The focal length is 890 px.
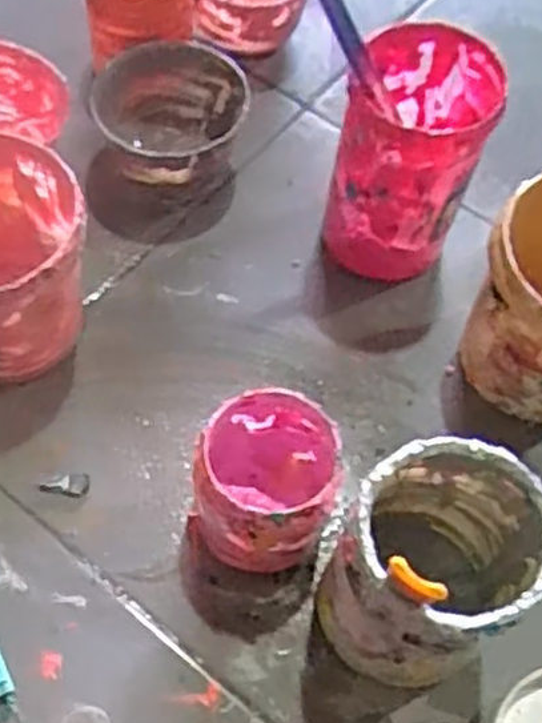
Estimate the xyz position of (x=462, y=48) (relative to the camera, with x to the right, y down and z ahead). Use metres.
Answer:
(0.120, -0.198, 0.603)

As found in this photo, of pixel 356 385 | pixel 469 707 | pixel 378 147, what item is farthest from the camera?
pixel 356 385

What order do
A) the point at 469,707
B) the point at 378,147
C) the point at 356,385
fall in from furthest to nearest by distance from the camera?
the point at 356,385 → the point at 378,147 → the point at 469,707

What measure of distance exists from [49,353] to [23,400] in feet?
0.128

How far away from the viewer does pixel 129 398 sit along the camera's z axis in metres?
0.609

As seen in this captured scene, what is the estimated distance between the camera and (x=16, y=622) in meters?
0.525

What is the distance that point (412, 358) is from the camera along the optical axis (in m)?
0.653

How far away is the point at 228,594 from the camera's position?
0.550 meters

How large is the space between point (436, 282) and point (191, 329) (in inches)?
7.44

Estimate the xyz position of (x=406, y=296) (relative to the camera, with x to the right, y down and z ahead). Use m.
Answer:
(0.099, -0.047, 0.679)

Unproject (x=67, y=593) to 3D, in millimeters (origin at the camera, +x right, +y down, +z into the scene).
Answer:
(-127, 144, 538)

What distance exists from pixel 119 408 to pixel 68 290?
0.091 m

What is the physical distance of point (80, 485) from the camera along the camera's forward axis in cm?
57.5

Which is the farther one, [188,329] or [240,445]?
[188,329]

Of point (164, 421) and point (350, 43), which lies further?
point (164, 421)

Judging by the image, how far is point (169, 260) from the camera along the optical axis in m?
0.671

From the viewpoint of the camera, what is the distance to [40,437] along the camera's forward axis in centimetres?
59.1

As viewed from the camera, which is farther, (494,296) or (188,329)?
(188,329)

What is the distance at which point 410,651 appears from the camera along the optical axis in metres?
0.453

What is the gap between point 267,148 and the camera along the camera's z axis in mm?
743

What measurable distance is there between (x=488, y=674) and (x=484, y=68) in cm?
37.3

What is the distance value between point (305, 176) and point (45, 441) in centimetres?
29.4
